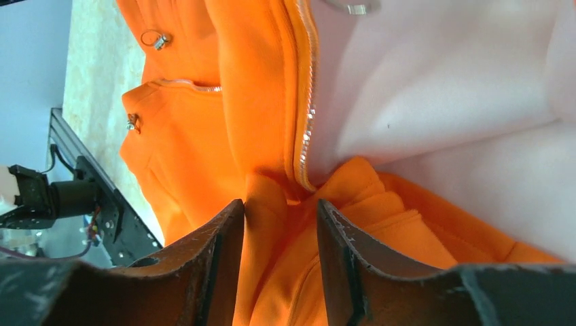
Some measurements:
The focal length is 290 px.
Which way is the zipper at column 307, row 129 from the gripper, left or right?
right
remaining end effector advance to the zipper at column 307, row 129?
0.7 in
